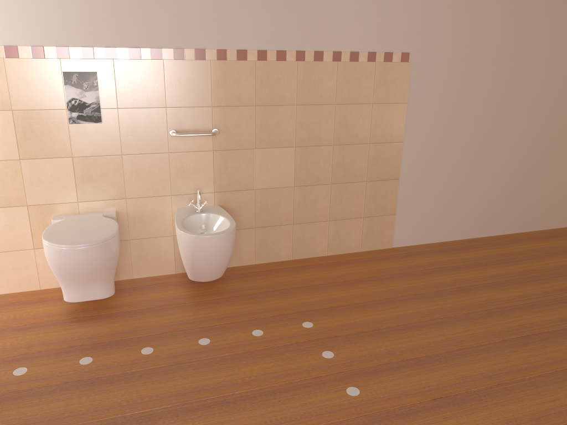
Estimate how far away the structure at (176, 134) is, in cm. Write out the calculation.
Endpoints: (169, 133), (218, 132)
Physical span ~ 29.3 cm
Apparent span = sqrt((218 - 169)**2 + (133 - 132)**2) = 49 px
Focal length ~ 490 px
Depth = focal length * physical span / apparent span = 490 * 29.3 / 49 = 293.0 cm
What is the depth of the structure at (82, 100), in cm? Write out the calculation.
Endpoints: (79, 71), (84, 123)
Physical span ~ 28.5 cm
Apparent span = sqrt((84 - 79)**2 + (123 - 71)**2) = 52 px
Depth = focal length * physical span / apparent span = 490 * 28.5 / 52 = 268.6 cm
